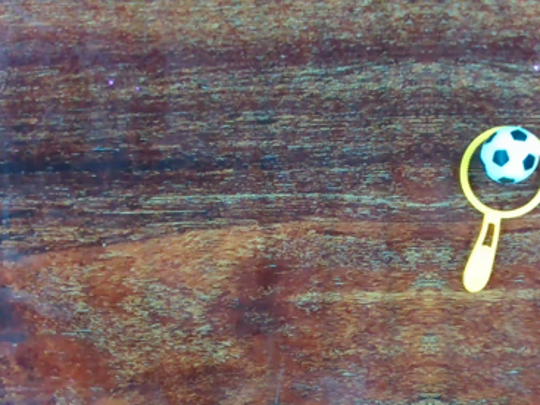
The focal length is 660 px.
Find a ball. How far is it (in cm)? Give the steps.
Pixel: (511, 149)
Edge pixels: (480, 155), (539, 155)
Size in the image = 539 - 480 = 59 px
Actual size ≈ 3.5 cm
Depth = focal length × actual size / size in the image = 660 × 3.5 / 59 = 39.2 cm
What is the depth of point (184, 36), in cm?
43.1
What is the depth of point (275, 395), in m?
0.437
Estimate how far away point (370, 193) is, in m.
0.435
